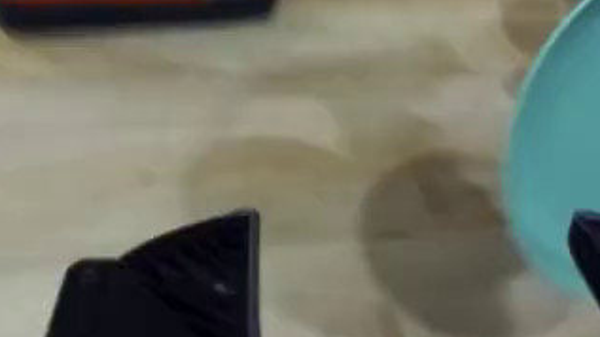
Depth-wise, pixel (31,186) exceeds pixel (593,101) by 9.8 cm.
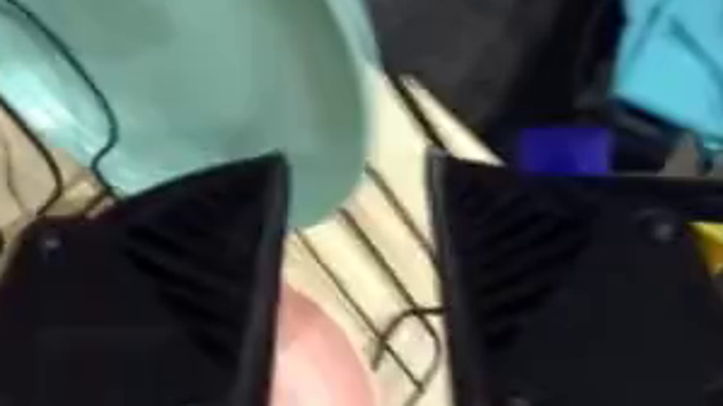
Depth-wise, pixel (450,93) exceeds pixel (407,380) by 120.7 cm.
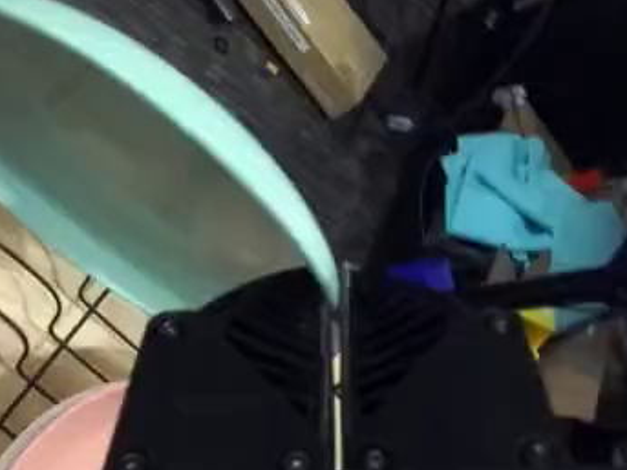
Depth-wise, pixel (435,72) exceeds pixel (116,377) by 179.0 cm.
